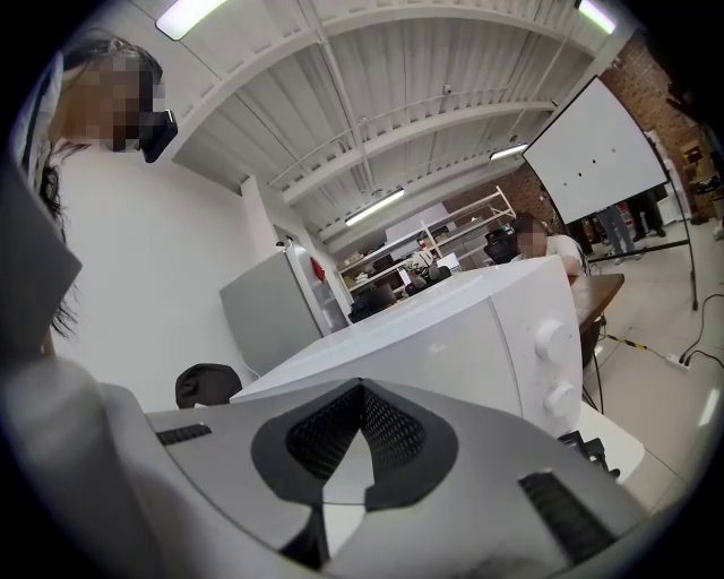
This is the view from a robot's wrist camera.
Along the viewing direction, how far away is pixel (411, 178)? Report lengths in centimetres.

Somewhere near 310.3 cm.

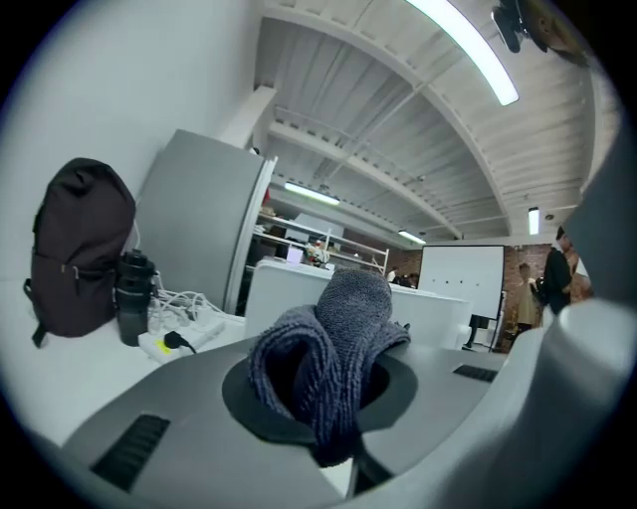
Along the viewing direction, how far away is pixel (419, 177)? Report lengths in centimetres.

Somewhere near 218.6 cm.

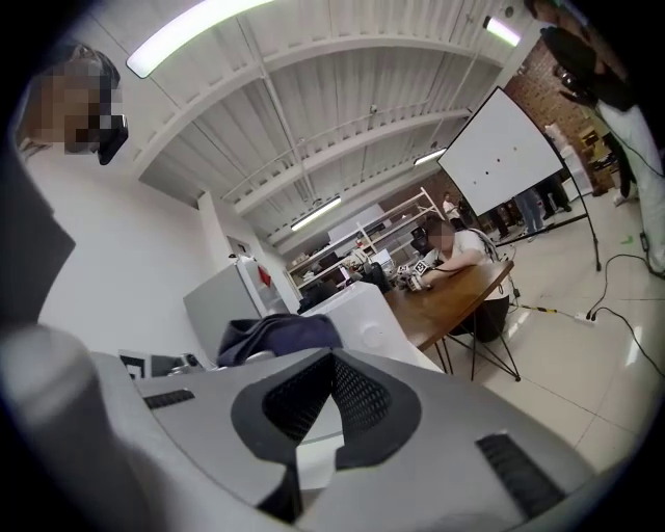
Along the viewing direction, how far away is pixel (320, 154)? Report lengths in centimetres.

Somewhere near 213.2 cm.

